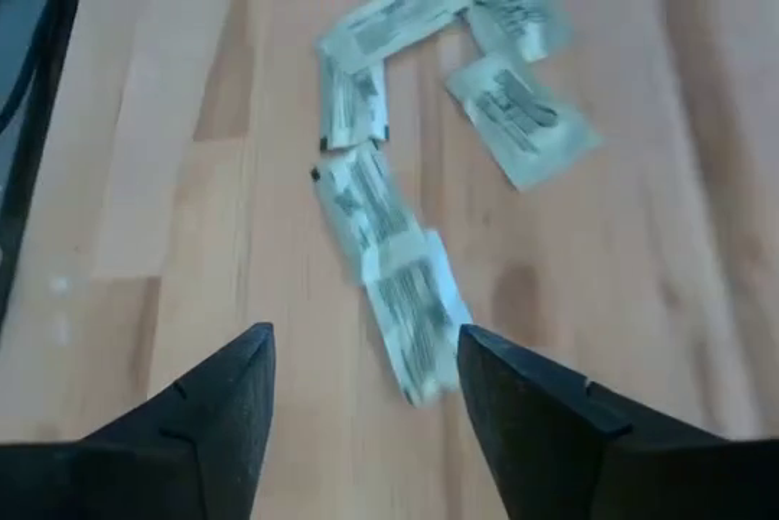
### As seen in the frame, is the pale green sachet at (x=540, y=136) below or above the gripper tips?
above

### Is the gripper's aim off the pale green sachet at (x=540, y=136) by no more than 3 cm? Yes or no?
no

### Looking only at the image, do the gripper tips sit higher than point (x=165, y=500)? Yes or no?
yes

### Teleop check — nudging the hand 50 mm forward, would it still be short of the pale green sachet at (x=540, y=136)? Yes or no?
yes

